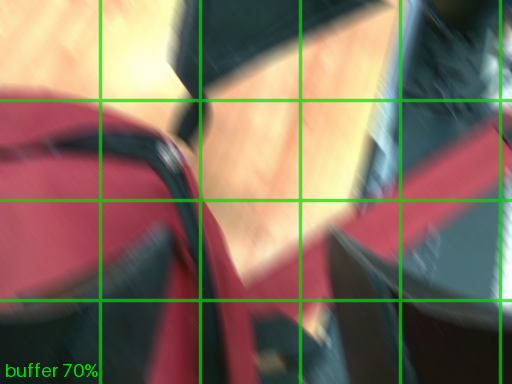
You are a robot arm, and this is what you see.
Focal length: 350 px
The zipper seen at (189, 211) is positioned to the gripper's left.
